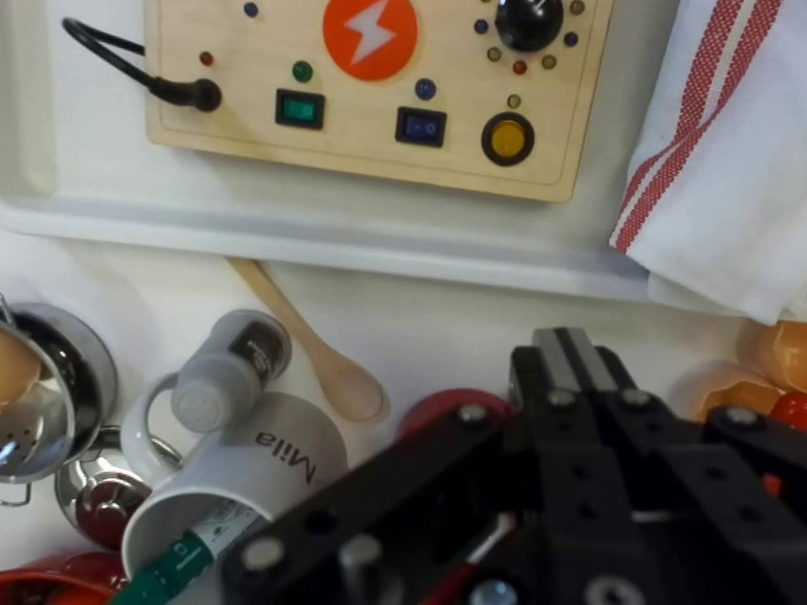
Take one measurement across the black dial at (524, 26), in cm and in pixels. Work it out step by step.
True size ≈ 2.6 cm
Edge pixels: (495, 26), (561, 26)
Size in pixels = 561 - 495 = 66 px
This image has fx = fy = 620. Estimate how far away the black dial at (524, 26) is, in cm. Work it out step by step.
Distance from the camera = focal length · true size / size in pixels = 620 · 2.6 / 66 = 24.4 cm
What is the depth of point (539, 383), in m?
0.14
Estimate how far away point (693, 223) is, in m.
0.24
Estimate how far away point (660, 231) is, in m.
0.25
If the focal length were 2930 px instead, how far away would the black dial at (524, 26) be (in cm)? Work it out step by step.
Distance from the camera = focal length · true size / size in pixels = 2930 · 2.6 / 66 = 115.4 cm
